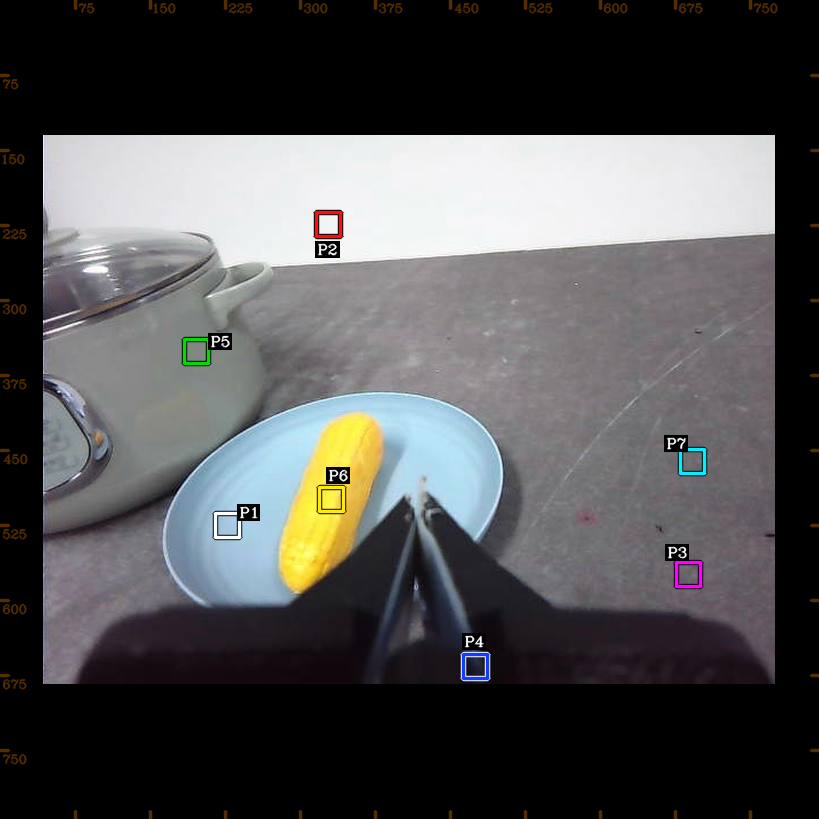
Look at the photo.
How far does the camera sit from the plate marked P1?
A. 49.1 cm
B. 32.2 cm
B.
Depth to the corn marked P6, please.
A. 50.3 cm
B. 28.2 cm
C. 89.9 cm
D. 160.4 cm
B.
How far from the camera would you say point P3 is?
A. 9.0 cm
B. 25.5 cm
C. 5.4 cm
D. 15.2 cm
B.
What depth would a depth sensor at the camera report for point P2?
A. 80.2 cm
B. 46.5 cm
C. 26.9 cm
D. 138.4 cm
A.
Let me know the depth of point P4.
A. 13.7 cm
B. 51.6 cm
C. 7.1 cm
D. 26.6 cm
C.
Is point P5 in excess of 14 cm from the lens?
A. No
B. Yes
B.
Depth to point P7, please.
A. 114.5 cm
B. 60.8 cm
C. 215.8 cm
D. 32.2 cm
D.
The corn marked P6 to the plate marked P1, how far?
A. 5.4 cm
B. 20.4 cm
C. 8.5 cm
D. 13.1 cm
C.
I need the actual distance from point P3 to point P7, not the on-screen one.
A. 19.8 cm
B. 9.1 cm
B.
